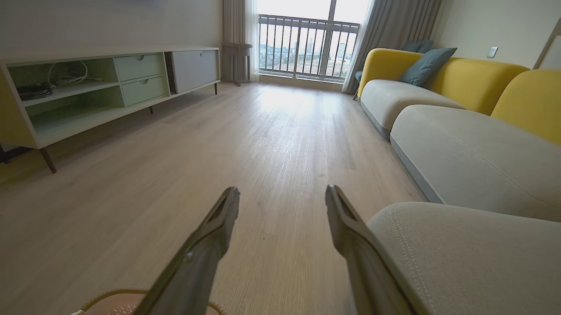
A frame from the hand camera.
Question: Camera-to-point 205,91 range? Use cm. Use a full sentence.
Answer: From the look of it, point 205,91 is 280 centimetres from the camera.

Question: Can you tell how far point 297,61 is from the camera? Use cm. Tell me briefly.
Answer: The depth at point 297,61 is 370 centimetres.

Question: What depth would a depth sensor at the camera report for point 495,174? Use cm. Tell me briefly.
Answer: The distance from the camera to point 495,174 is 67 centimetres.

Question: Is the gap between the camera and point 222,164 smaller than 250 centimetres?
Answer: Yes.

Question: Could you work out the distance between point 307,273 and point 188,133? Use cm. Use a full sentence.
Answer: A string stretched from point 307,273 to point 188,133 would measure 129 centimetres.

Question: How much distance separates the camera from point 307,273? Use cm. Tell me briefly.
Answer: The distance from the camera to point 307,273 is 68 centimetres.

Question: If I'm looking through this camera, how far away is point 188,133? Use cm. Tell me briefly.
Answer: In camera coordinates, point 188,133 has a depth of 158 centimetres.

